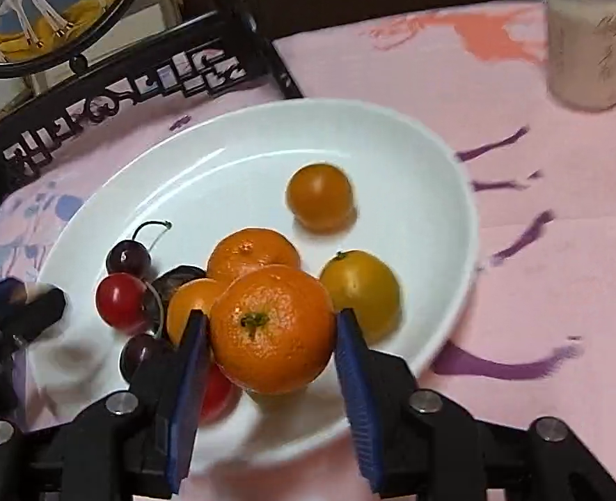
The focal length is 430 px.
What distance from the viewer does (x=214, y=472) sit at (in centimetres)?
16.6

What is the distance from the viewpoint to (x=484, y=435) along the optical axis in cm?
7.4

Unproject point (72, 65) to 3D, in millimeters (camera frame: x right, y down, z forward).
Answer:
(-234, -181, 352)

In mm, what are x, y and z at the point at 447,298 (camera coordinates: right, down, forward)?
(55, 20, 164)

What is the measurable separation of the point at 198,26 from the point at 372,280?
0.331 metres

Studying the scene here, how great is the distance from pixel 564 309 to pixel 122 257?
0.234m

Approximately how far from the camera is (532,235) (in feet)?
0.663

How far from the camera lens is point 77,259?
0.846 feet

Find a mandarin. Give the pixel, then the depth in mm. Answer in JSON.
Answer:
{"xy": [272, 328], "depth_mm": 110}

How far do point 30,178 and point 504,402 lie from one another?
0.505m

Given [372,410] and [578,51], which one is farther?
[578,51]

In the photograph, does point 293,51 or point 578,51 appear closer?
point 578,51

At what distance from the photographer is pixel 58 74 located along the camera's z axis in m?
1.145

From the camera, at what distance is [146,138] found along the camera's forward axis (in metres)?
0.411

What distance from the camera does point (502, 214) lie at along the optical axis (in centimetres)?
21.8

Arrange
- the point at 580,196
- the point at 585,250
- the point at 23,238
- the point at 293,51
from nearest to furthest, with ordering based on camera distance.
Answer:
the point at 585,250
the point at 580,196
the point at 23,238
the point at 293,51

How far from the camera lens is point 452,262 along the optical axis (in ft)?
0.590

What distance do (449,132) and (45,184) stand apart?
0.407 m
